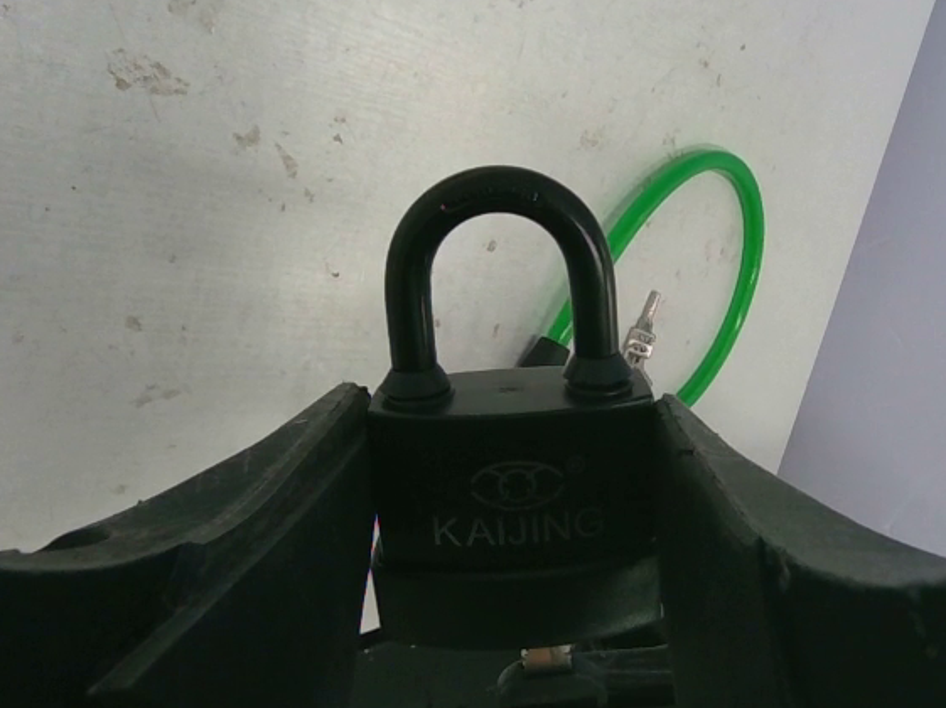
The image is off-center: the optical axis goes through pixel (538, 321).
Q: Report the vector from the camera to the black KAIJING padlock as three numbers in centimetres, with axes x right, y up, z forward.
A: [-0.5, -2.2, 12.5]
